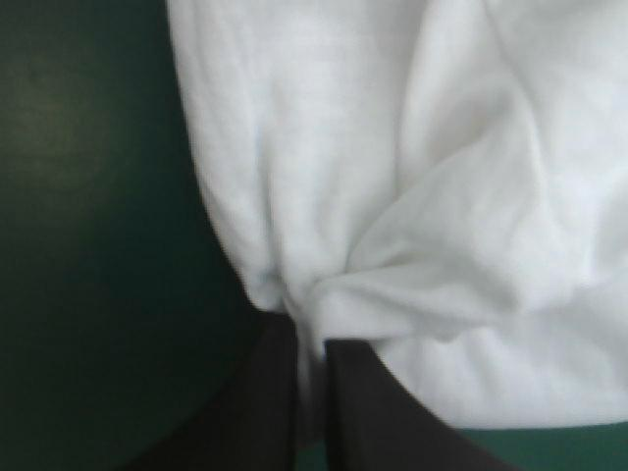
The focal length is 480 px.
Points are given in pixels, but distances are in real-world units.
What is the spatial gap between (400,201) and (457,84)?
0.03 metres

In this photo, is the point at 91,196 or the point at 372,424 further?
the point at 91,196

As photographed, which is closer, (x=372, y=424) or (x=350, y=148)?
(x=372, y=424)

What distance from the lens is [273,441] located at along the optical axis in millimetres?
65

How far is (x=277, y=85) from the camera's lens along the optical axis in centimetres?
9.8

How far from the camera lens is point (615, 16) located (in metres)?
0.09

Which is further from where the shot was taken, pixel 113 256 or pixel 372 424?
pixel 113 256

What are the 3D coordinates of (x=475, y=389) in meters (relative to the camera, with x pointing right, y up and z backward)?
(0.041, -0.044, -0.121)

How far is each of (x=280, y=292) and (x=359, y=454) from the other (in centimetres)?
5.3

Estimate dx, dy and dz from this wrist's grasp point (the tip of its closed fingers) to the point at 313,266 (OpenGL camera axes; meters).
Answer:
(-0.001, 0.020, 0.015)

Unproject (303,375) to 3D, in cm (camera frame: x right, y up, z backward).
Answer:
(-0.1, -3.5, -10.5)

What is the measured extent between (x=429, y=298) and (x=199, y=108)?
0.06 m

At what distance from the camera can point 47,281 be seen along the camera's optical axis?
0.380 feet

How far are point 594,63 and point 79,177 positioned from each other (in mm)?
104

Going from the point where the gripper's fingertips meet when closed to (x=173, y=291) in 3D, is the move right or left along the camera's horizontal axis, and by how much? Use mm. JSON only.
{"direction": "left", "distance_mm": 34}

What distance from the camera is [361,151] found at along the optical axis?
0.10 meters

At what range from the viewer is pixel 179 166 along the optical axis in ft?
0.34

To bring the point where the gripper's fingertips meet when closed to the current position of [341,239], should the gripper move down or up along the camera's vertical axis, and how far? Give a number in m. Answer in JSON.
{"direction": "up", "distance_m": 0.025}

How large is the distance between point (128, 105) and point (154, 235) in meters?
0.03

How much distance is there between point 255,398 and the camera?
7.6 cm

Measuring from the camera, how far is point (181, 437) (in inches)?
2.59

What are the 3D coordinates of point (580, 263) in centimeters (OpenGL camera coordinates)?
(5.5, -1.1, -10.0)

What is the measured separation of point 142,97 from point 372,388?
71mm

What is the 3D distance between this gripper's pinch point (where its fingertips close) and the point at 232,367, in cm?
2.4

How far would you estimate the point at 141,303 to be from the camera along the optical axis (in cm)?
11.8
